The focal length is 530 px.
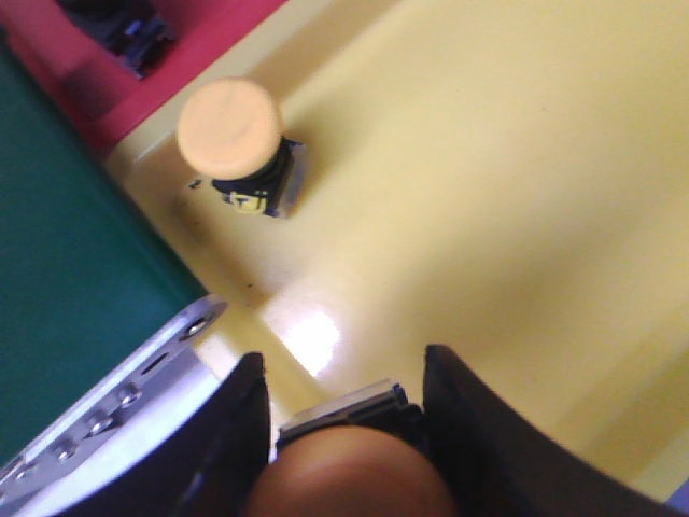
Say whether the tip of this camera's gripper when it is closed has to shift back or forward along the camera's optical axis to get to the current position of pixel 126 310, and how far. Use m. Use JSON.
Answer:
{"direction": "forward", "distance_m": 0.071}

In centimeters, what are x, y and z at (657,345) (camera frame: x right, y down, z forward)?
(14.1, 4.4, 23.9)

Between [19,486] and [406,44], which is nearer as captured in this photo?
[19,486]

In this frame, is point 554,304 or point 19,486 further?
point 554,304

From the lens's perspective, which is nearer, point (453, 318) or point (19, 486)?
point (19, 486)

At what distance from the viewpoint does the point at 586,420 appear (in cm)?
23.6

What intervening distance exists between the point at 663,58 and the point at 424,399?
240mm

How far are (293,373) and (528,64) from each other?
189 millimetres

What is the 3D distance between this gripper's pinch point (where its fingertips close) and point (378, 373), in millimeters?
132

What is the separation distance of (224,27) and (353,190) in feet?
0.317

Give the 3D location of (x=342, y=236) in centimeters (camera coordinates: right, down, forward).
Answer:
(0.1, -0.5, 25.7)

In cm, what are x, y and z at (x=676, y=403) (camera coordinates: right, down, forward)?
(13.8, 6.5, 22.0)

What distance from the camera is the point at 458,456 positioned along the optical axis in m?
0.087

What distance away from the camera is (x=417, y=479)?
0.282 feet

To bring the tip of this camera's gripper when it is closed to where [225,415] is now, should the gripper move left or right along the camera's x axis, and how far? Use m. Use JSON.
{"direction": "left", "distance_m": 0.022}

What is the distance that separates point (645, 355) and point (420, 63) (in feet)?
0.570

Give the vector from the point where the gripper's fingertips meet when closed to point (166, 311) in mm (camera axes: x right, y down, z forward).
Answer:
(-64, -9, 70)

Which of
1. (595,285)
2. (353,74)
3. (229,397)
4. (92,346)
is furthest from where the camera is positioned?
(353,74)

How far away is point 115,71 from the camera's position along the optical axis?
0.913 feet

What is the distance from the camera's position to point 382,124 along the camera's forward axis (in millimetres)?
266

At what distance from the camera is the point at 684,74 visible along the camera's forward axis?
25.9 centimetres

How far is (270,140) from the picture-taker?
190 millimetres

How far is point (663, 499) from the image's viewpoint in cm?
20.1

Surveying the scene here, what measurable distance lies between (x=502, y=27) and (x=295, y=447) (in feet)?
0.807

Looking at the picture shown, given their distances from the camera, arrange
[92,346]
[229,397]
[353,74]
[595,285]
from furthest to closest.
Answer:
[353,74]
[595,285]
[92,346]
[229,397]

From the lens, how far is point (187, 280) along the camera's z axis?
19.4cm
